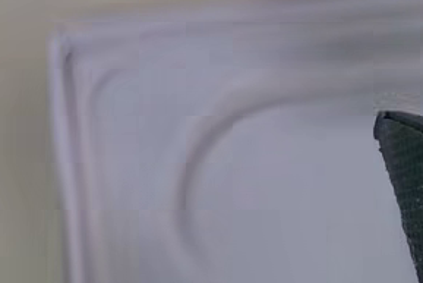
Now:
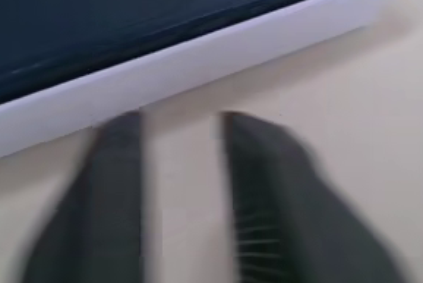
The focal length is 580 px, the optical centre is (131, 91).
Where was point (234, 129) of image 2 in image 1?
on the gripper
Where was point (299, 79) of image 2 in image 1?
out of view
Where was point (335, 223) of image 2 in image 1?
on the gripper
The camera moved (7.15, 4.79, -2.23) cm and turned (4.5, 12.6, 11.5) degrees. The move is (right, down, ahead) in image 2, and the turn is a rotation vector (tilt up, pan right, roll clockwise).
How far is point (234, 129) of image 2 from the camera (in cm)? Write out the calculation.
In image 1: it moves with the camera, so can't triangulate
Depth by eye ≈ 8.8 cm
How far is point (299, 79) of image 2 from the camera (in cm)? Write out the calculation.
In image 1: out of view, so can't triangulate
Depth by eye ≈ 15.7 cm
